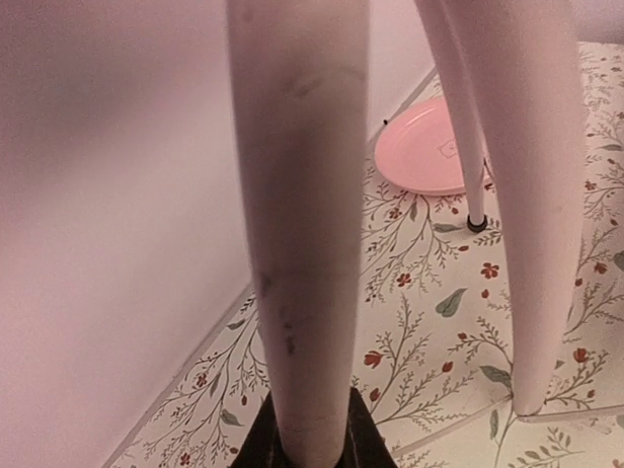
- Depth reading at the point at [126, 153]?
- 12.1 inches
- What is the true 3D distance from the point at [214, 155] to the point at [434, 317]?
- 11.1 inches
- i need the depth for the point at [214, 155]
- 14.6 inches
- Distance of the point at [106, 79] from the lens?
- 10.8 inches
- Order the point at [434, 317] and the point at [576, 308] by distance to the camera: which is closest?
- The point at [576, 308]
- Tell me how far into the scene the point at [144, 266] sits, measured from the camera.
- 13.6 inches
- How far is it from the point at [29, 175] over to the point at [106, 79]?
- 4.7 inches
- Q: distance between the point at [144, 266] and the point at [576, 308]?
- 16.2 inches
